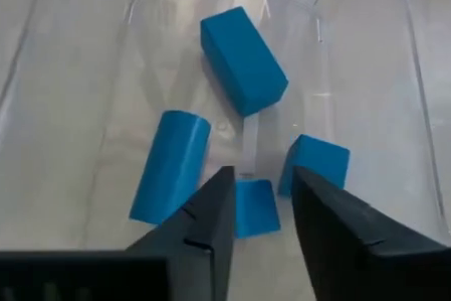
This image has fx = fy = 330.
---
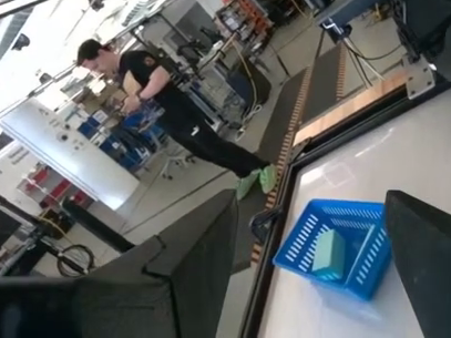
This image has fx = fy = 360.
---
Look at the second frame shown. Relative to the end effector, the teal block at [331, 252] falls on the right.
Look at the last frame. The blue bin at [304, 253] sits 44.3cm from the gripper's fingertips.
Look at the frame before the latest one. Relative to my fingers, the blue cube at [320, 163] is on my right.
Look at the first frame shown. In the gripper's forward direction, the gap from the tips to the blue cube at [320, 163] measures 5.3cm.
